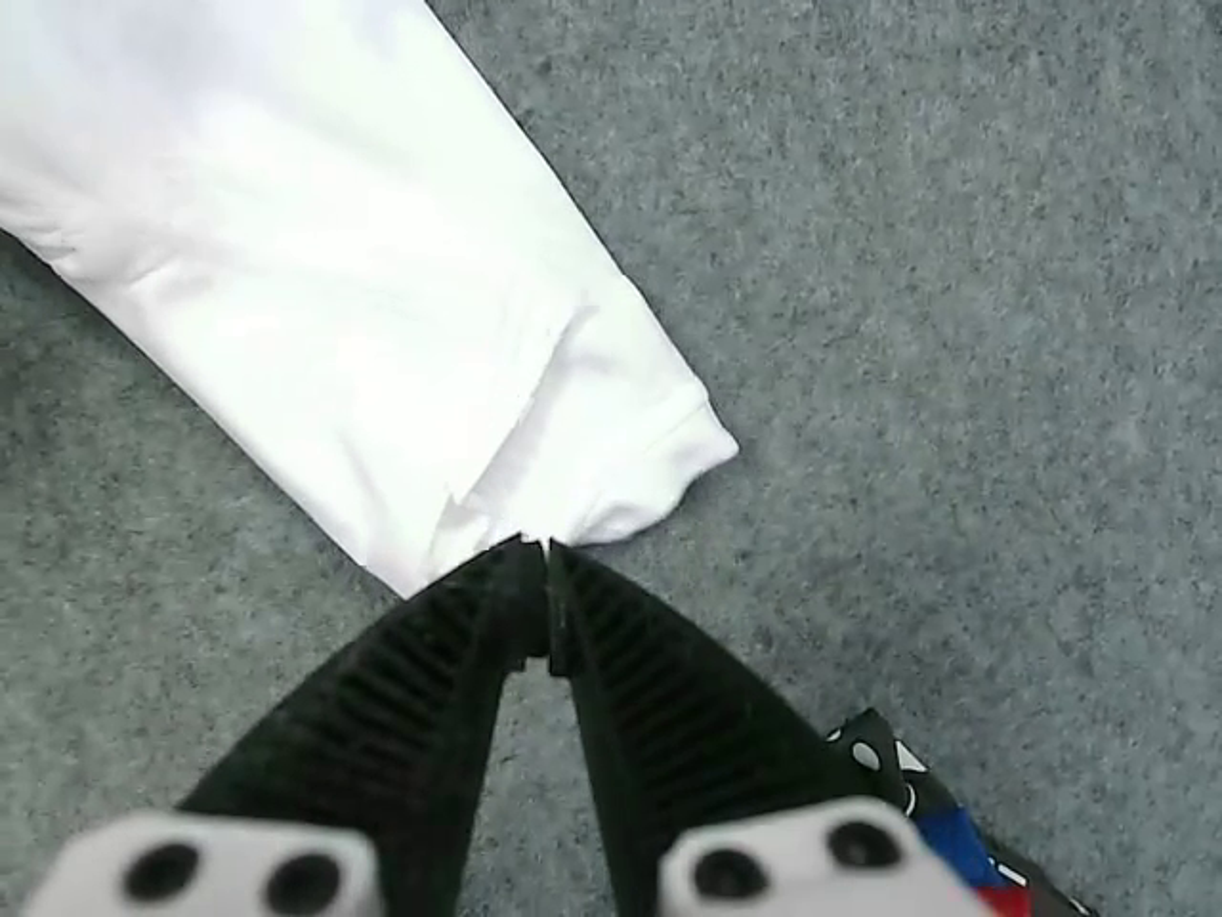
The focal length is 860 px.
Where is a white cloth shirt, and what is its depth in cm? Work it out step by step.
Pixel: (291, 190)
Endpoints: (200, 406), (492, 96)
Size in the image = sqrt((492 - 200)**2 + (406 - 96)**2) = 426 px
Real size ~ 12.5 cm
Distance from the camera = focal length * real size / size in the image = 860 * 12.5 / 426 = 25.2 cm
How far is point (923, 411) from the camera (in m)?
0.303
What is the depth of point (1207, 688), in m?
0.343
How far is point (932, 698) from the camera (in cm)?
31.9
